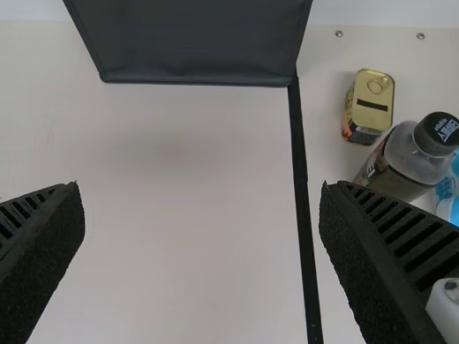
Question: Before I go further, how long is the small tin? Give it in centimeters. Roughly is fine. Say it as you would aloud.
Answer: Eleven centimetres

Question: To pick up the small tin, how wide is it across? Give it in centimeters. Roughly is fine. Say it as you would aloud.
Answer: Six centimetres

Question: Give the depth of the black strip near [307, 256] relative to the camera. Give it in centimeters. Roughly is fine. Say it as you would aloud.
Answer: Forty-three centimetres

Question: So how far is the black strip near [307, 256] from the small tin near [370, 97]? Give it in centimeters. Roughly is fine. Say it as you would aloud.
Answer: Twenty-three centimetres

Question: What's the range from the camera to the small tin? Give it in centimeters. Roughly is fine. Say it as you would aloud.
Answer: Forty-eight centimetres

